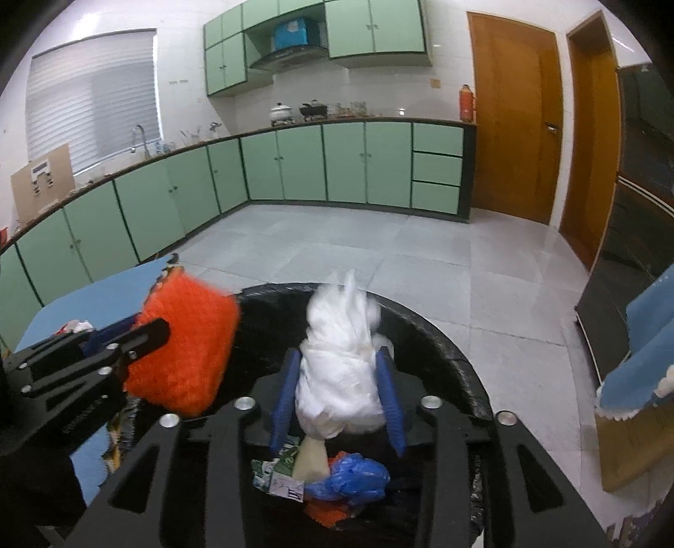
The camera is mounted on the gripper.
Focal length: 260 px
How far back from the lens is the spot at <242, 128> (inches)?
Depth: 104.4 in.
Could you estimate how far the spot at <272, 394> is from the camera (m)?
Roughly 0.084 m.
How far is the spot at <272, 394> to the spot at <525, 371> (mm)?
About 1009 mm.
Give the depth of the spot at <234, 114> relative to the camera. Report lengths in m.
I'd say 2.552 m.
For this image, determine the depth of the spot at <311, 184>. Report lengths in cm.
Its depth is about 219.2 cm.
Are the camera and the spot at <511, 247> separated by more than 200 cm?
no
